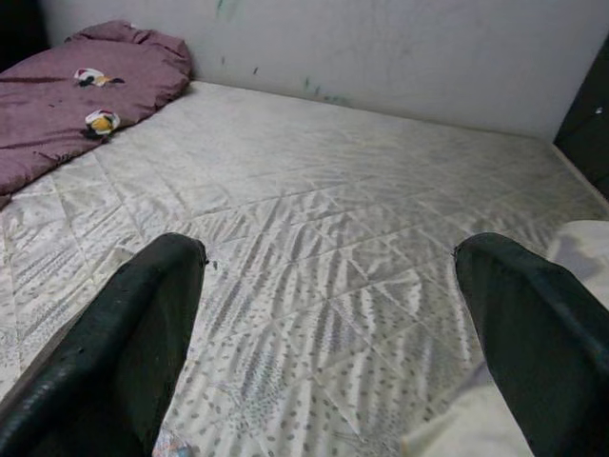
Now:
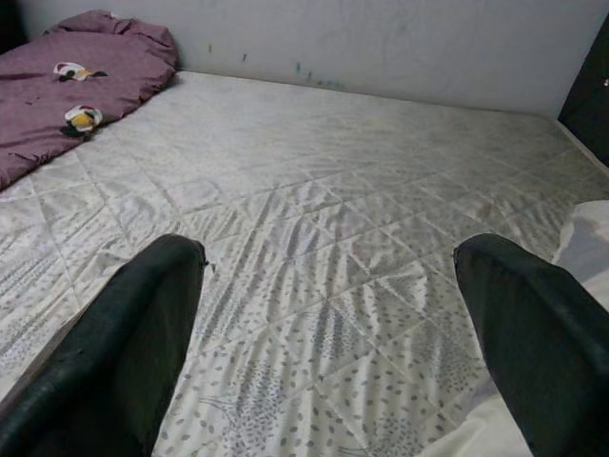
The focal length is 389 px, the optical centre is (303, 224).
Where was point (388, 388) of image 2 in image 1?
[381, 382]
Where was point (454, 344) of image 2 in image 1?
[443, 346]
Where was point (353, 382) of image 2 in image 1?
[349, 375]
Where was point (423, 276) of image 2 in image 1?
[418, 283]
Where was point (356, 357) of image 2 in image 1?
[352, 353]
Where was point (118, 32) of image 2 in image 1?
[137, 42]
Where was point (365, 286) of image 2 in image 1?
[363, 290]
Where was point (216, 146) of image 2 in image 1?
[227, 153]
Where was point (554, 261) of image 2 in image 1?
hidden
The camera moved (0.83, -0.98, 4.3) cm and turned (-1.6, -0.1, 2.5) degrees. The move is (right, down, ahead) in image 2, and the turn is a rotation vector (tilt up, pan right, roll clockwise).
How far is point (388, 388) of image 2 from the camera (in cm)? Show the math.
Same point in image 1: (381, 382)
Lens distortion: small
Corrected for the turn = (381, 382) rotated by (1.6, 0.1, -2.5) degrees = (387, 366)
Disparity in y = 366 - 388 = -22 px
Pixels from centre = 366 - 224 = 142 px
Depth = (focal length * move down - pixels from centre * move ahead) / disparity = (389 * (-0.98) - 142 * 4.3) / (-22) = (-381.22 - 610.6) / (-22) = -991.82 / (-22) = 45.1 cm
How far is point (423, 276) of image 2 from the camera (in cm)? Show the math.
Same point in image 1: (418, 283)
Lens distortion: small
Corrected for the turn = (418, 283) rotated by (1.6, 0.1, -2.5) degrees = (421, 267)
Disparity in y = 267 - 276 = -9 px, too small to triangulate
Depth ~ 59.5 cm
